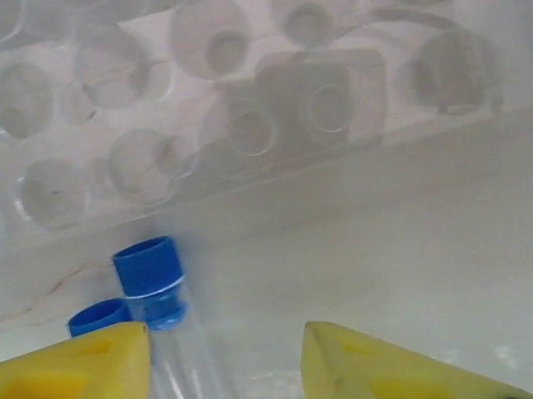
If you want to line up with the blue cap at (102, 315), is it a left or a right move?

Left

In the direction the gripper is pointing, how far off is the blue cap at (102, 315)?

25mm

